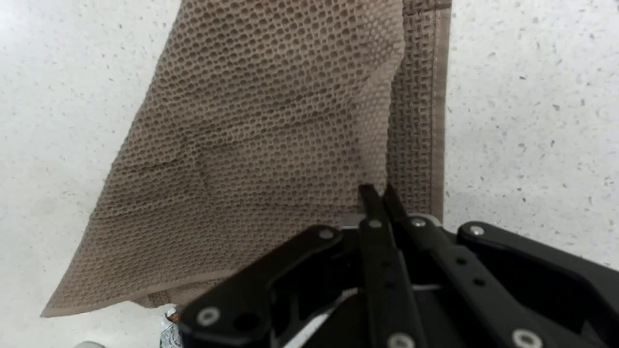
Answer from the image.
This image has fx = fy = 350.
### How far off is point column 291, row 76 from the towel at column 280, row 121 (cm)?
2.5 cm

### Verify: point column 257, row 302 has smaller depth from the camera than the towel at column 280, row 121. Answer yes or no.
yes

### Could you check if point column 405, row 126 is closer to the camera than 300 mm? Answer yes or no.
yes

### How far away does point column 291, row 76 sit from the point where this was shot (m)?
0.190 m

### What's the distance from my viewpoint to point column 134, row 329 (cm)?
34.1 cm

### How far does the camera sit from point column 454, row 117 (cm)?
19.4 cm

